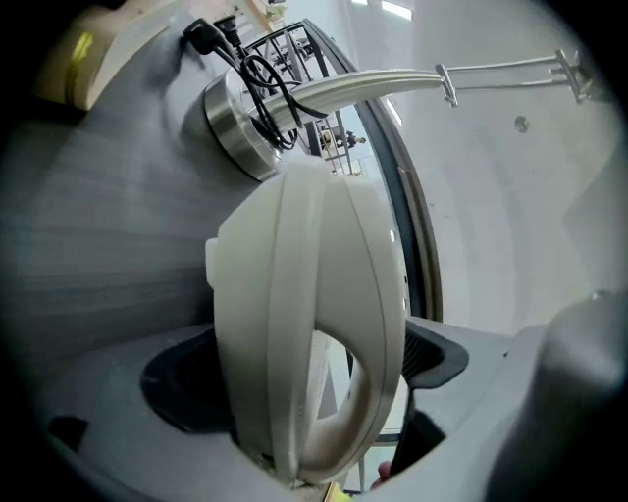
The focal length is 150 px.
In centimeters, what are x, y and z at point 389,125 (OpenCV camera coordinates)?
(20.2, -33.4, 30.9)

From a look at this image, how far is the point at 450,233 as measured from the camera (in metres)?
3.293

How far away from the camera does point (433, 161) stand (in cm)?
287.6

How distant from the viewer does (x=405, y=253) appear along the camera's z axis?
310 mm

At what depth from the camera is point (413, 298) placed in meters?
0.297

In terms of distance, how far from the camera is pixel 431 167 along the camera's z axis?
3134 mm

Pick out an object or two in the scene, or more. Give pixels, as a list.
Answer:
- white curved handset [314,325]

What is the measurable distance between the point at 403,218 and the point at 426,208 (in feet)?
0.210

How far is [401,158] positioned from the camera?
0.299m

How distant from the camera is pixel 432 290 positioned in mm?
276

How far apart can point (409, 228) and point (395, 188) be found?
101mm

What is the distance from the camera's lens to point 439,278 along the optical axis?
279 millimetres

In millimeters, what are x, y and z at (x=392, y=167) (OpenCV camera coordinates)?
(189, -200, 312)
